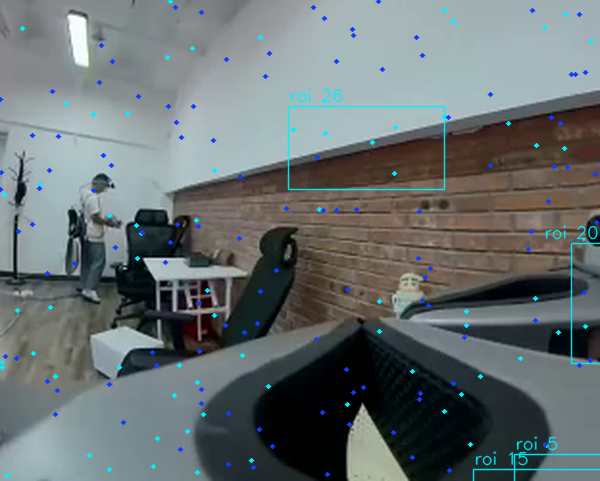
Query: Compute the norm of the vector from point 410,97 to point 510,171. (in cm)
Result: 39.0
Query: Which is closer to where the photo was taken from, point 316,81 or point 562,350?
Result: point 562,350
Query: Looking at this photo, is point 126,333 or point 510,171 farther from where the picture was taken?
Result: point 126,333
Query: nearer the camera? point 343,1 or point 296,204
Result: point 343,1
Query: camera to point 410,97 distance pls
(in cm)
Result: 79.2
